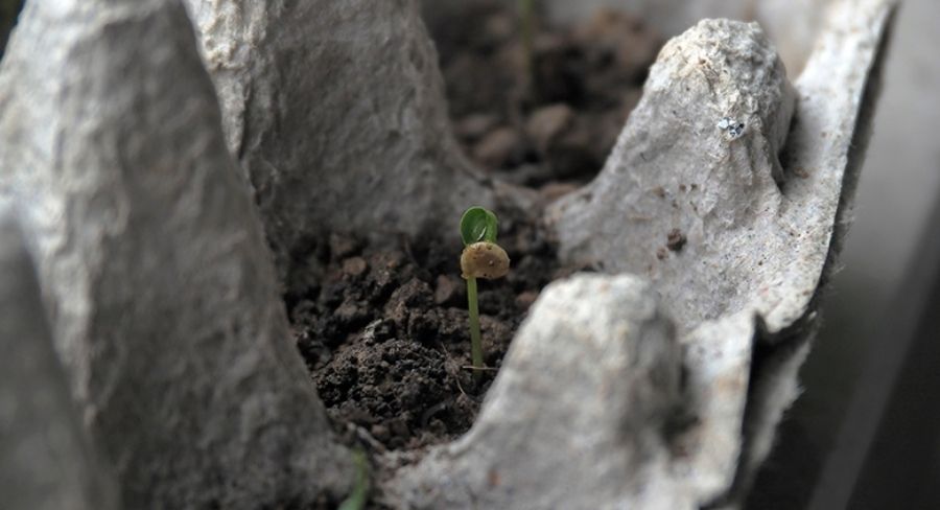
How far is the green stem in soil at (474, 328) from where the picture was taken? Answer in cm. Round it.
20 centimetres
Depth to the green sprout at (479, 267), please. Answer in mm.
194 millimetres
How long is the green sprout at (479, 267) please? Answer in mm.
19 millimetres
